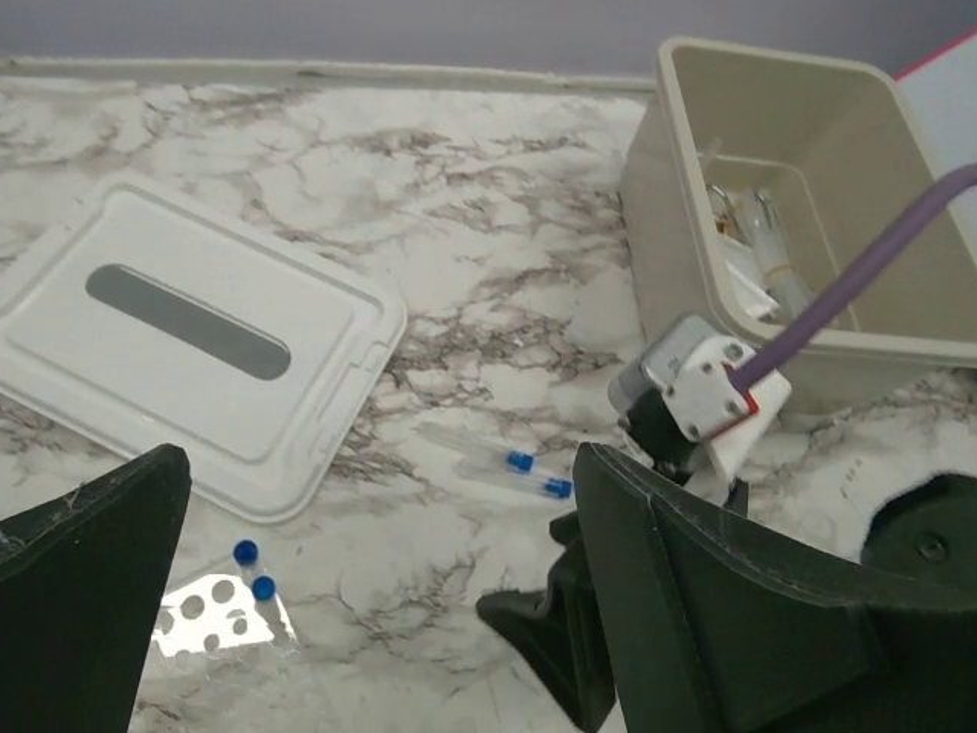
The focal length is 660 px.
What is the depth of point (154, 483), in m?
0.13
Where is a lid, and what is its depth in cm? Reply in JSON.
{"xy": [174, 332], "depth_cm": 49.1}
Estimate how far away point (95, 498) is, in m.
0.11
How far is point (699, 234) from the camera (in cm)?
43.8
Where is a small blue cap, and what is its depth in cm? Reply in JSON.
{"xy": [260, 587], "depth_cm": 40.6}
